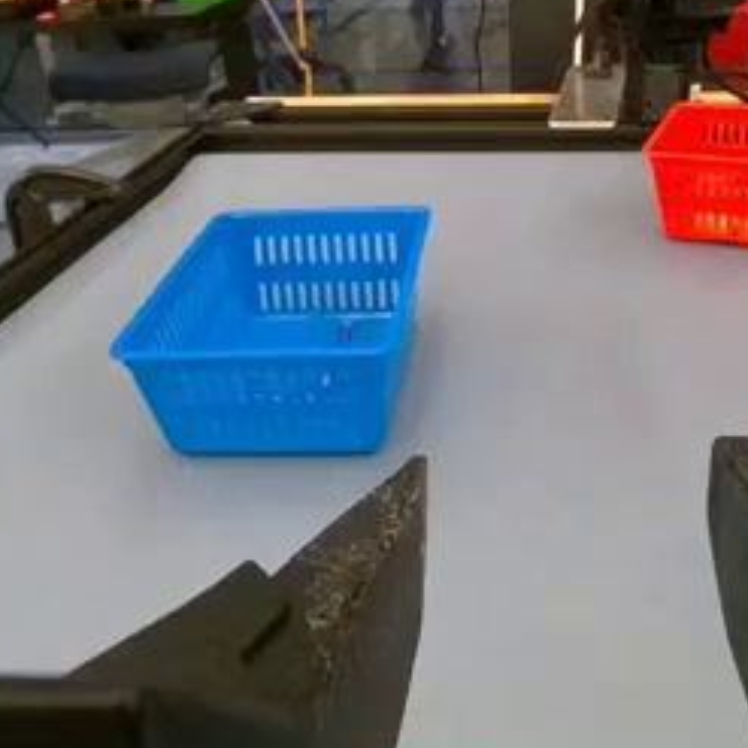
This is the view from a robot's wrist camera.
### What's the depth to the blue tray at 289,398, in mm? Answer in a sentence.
Relative to the camera, the blue tray at 289,398 sits at a depth of 385 millimeters.

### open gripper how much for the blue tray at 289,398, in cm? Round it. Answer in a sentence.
A grasp on the blue tray at 289,398 requires a jaw opening of about 12 centimeters.

